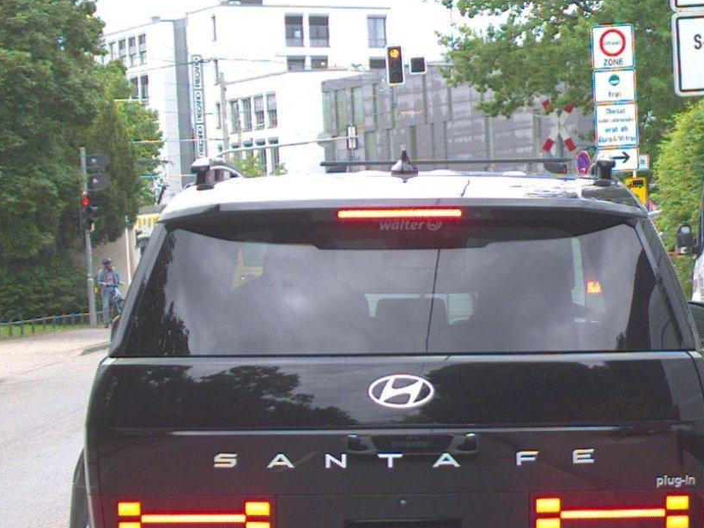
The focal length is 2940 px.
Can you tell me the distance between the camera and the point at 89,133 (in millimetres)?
73557

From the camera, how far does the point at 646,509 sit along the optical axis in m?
7.41

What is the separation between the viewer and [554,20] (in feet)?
209

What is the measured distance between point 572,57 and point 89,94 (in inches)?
409

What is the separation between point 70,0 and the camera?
61442mm

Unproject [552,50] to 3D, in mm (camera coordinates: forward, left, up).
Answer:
(63433, -4321, 4587)

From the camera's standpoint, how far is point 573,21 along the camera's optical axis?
211 ft

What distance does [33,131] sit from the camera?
61.3 metres

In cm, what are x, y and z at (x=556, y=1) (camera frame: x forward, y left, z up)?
(6506, -454, 577)

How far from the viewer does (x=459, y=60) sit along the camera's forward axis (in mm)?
70523

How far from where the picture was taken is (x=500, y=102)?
224ft

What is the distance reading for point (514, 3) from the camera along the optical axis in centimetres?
6472

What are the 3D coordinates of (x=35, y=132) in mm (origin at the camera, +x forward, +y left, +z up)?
(61330, 6532, 2706)
